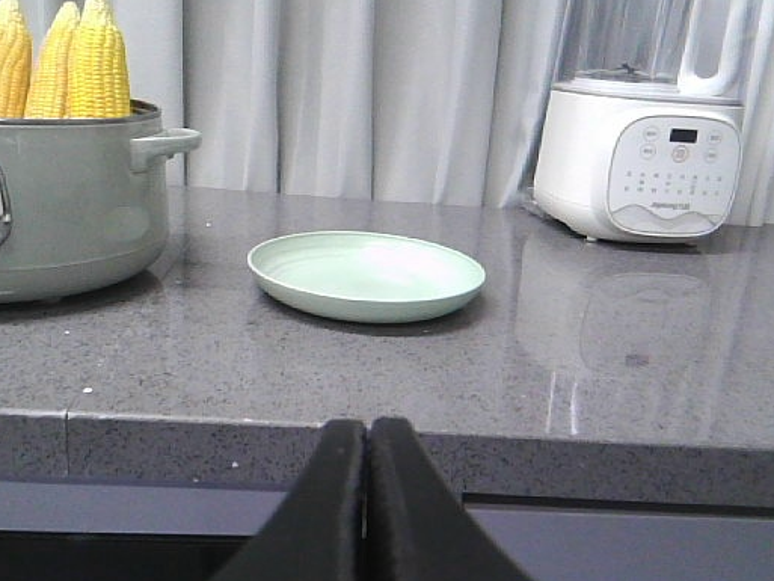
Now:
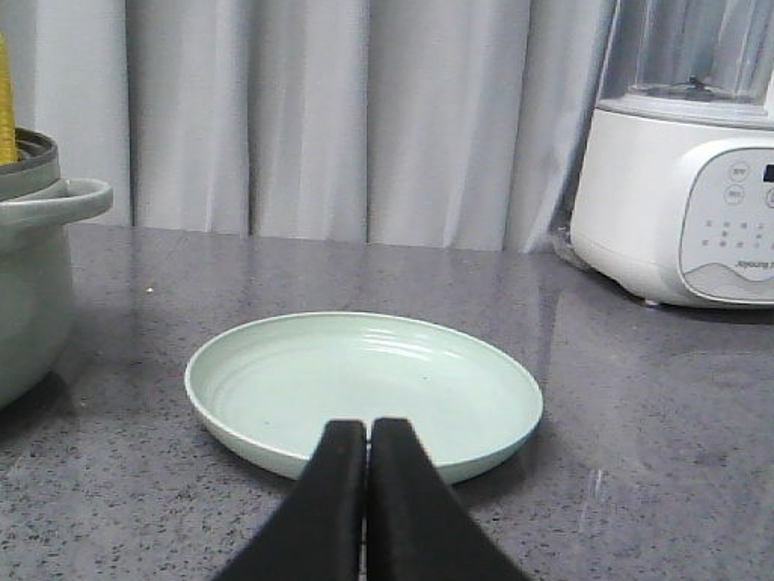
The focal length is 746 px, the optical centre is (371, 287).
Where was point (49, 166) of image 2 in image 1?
[157, 120]
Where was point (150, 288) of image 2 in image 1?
[207, 223]
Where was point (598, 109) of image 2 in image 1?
[553, 89]
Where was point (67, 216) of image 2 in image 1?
[176, 148]
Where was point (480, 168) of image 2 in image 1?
[463, 138]
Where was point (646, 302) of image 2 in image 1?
[587, 239]
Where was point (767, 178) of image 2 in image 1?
[672, 139]
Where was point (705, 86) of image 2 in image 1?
[634, 70]
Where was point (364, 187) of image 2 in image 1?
[369, 154]
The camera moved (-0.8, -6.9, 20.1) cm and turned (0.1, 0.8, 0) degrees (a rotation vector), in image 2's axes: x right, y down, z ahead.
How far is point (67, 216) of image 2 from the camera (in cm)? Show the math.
Same point in image 1: (176, 148)
Lens distortion: small
Corrected for the turn = (176, 148) rotated by (-0.1, -0.8, 0) degrees = (165, 149)
Shift in x = 165 − 67 = 98 px
Pixels from centre = 165 − 371 = -206 px
Depth = (focal length × move right − pixels from centre × move ahead) / shift = (746 × (-0.8) − (-206) × 20.1) / 98 = (-596.8 − (-4140.6)) / 98 = 3543.8 / 98 = 36.2 cm
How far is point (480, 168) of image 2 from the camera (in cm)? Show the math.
Same point in image 1: (463, 138)
Lens distortion: small
Corrected for the turn = (463, 138) rotated by (-0.1, -0.8, 0) degrees = (452, 140)
Shift in x = 452 − 480 = -28 px
Pixels from centre = 452 − 371 = 81 px
Depth = (focal length × move right − pixels from centre × move ahead) / shift = (746 × (-0.8) − 81 × 20.1) / (-28) = (-596.8 − 1628.1) / (-28) = -2224.9 / (-28) = 79.5 cm
